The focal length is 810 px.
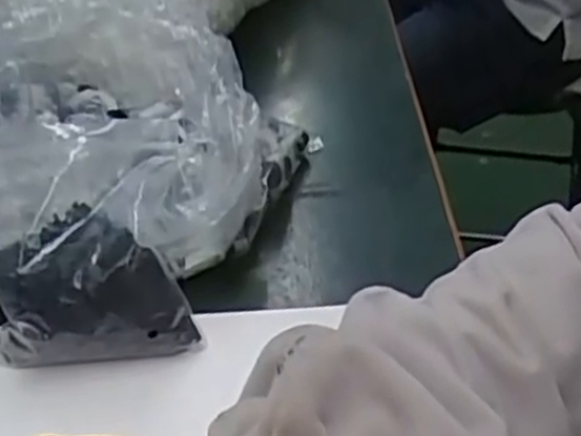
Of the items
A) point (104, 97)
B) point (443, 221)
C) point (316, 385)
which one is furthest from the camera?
point (104, 97)

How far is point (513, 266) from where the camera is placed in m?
0.321

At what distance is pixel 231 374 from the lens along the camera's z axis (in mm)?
398

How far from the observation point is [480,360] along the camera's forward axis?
265 mm

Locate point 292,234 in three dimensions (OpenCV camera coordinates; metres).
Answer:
(0.001, 0.010, 0.460)

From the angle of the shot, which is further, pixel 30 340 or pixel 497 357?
pixel 30 340

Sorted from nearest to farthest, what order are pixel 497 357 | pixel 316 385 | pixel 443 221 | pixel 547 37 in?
pixel 316 385
pixel 497 357
pixel 443 221
pixel 547 37

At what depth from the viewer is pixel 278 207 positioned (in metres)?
0.473

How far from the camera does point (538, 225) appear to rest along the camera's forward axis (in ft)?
1.164

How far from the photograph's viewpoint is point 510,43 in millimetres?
1113

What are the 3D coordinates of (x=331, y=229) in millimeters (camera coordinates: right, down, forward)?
(23, 7, 460)

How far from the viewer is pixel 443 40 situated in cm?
109.8

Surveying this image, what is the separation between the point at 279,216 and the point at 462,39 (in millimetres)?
723

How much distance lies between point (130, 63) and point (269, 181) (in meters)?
0.129

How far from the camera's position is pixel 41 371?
1.249ft

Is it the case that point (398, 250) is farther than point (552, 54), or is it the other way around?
point (552, 54)

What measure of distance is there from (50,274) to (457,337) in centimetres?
18.5

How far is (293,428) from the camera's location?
228mm

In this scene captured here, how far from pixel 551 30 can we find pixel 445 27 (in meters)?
0.139

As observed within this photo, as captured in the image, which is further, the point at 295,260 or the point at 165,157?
the point at 295,260

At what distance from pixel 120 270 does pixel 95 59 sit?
0.210m

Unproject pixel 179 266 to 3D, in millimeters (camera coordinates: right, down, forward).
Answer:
(-57, 25, 419)

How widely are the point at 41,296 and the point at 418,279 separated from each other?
19.9 cm
